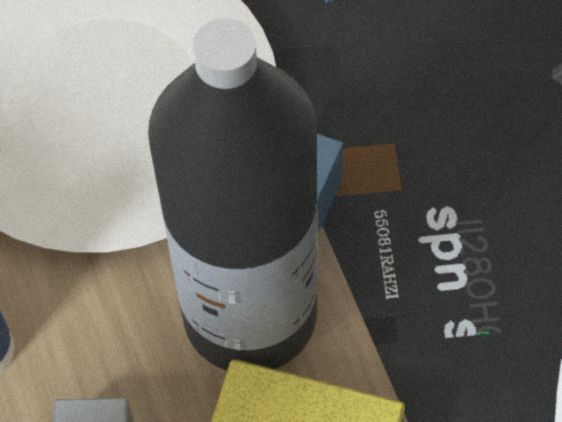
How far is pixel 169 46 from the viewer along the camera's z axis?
1.11 meters

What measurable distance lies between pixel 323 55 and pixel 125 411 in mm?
312

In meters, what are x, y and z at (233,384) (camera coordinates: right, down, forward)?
(-0.029, 0.106, 0.957)

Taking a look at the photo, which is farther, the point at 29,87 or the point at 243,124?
the point at 29,87

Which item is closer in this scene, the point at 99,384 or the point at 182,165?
the point at 182,165

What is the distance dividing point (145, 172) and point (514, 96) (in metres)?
0.26

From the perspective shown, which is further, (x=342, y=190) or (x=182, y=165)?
(x=342, y=190)

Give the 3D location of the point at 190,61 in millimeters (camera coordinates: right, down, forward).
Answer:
(-64, -106, 1103)

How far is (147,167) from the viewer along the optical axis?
3.489 feet

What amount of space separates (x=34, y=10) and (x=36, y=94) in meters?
0.07

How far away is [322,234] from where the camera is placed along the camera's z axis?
1.04m

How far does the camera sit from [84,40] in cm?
111.3

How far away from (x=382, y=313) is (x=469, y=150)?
137 millimetres

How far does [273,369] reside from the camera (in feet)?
3.16

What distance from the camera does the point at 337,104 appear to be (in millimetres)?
1089

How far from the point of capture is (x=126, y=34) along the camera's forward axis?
1.11 meters

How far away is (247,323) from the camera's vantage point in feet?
3.03
